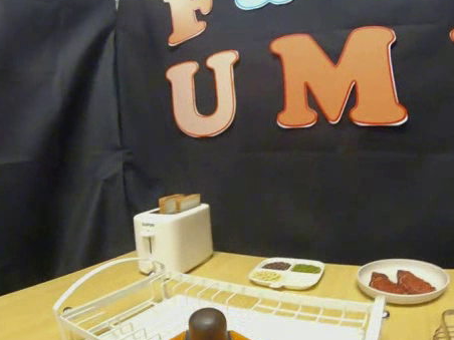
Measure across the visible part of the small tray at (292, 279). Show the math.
True span ≈ 15.2 cm
Edges: (250, 270), (322, 275)
Apparent span = √((322 - 250)² + (275 - 270)²) = 72 px
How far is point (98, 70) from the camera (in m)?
1.11
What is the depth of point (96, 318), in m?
0.49
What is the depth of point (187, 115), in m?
1.01
